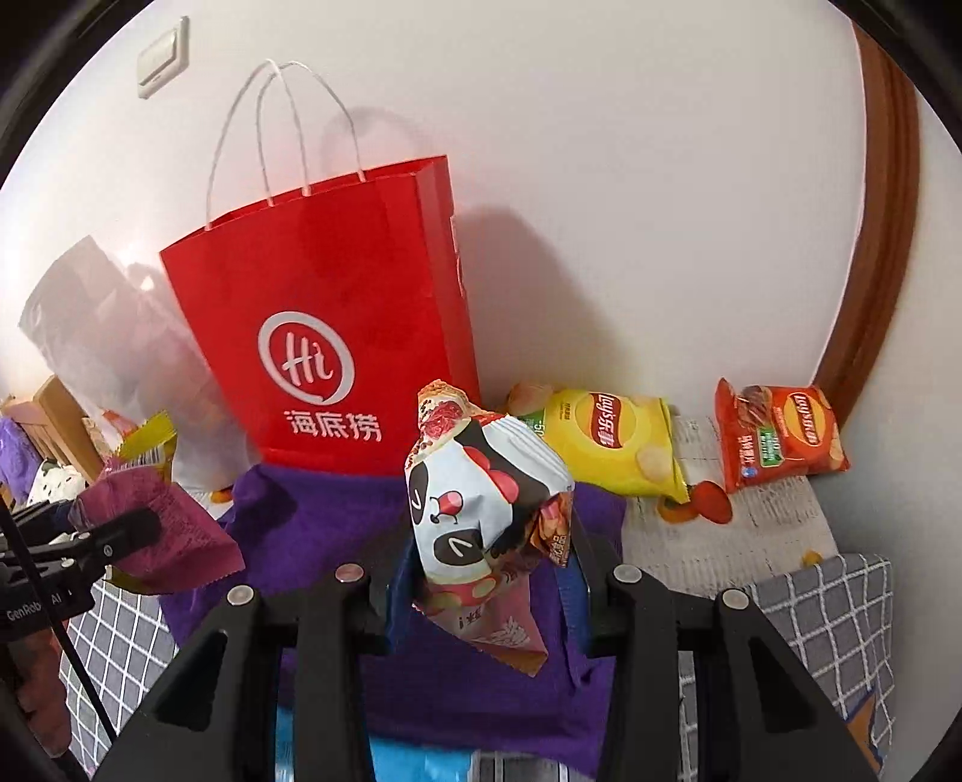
<question>With columns numbered from the right edge, is the column shift that would bring the orange chip bag at column 773, row 430 to the centre positive or negative?
(a) positive
(b) negative</question>
<answer>a</answer>
<question>To put the purple towel at column 295, row 525 at the image centre by sliding the object itself, should it move right or left?
(a) left
(b) right</question>
<answer>b</answer>
<question>If you had to point to where the purple towel at column 295, row 525 isn't, would you point left or right of centre?
(a) left
(b) right</question>
<answer>b</answer>
